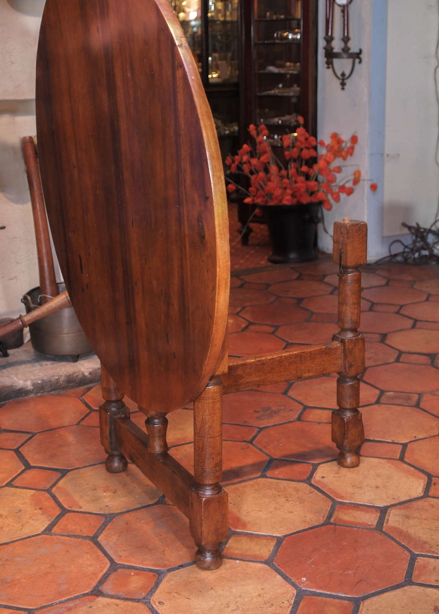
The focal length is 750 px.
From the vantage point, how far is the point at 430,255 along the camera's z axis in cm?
480

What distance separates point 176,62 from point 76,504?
127 cm

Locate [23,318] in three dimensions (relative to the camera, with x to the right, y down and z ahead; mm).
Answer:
(-741, 43, 2842)

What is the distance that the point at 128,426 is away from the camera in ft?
7.11

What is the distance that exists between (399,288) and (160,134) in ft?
9.64

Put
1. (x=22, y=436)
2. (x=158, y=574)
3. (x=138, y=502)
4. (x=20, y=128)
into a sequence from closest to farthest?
1. (x=158, y=574)
2. (x=138, y=502)
3. (x=22, y=436)
4. (x=20, y=128)

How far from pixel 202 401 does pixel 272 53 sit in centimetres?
421

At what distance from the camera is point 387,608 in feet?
5.42

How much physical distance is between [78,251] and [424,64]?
3.39 meters

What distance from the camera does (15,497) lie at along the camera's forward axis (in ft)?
7.10

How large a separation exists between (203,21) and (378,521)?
6029 millimetres

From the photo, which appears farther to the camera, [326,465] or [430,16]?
[430,16]

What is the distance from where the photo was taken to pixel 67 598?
172 centimetres

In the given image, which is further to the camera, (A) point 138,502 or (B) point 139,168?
(A) point 138,502

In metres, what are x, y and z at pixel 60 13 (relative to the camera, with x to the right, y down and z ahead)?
(-0.39, -0.72, 1.84)

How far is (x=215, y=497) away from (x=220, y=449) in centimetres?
11

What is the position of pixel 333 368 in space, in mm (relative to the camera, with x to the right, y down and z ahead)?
(324, 175, 2129)

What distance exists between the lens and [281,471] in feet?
7.47

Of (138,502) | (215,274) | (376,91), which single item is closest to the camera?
(215,274)

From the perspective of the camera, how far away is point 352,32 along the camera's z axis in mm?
4520

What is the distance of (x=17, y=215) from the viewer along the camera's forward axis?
10.4ft

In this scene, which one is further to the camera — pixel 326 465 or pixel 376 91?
pixel 376 91

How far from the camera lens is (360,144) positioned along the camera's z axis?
183 inches
